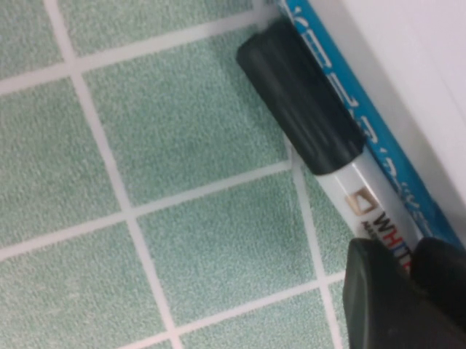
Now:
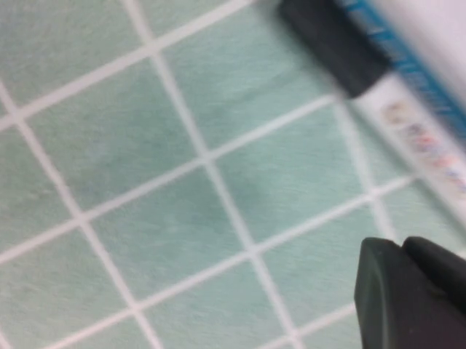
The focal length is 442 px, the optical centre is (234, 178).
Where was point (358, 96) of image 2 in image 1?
[323, 175]
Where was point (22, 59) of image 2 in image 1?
out of view
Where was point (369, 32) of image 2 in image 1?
[347, 104]
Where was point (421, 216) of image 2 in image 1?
hidden
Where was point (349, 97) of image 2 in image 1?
[310, 171]
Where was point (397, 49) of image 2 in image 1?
[376, 129]
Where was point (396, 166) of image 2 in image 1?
hidden
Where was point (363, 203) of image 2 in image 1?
[309, 290]
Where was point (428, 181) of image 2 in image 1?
hidden
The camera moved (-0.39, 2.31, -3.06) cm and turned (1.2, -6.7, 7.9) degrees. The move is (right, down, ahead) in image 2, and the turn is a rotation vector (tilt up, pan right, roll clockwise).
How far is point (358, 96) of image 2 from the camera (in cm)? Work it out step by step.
In image 1: (323, 175)
Lens distortion: small
Corrected for the turn = (323, 175) rotated by (-1.2, 6.7, -7.9) degrees = (377, 168)
Parallax in y = 168 - 96 = 72 px
Pixels from centre = 168 - 178 = -10 px
Depth = (focal length * move down - pixels from centre * move ahead) / parallax = (442 * 2.31 - (-10) * (-3.06)) / 72 = (1021.02 - 30.6) / 72 = 990.42 / 72 = 13.8 cm
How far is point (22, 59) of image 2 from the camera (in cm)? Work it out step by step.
In image 1: out of view, so can't triangulate
Depth by eye ≈ 14.0 cm
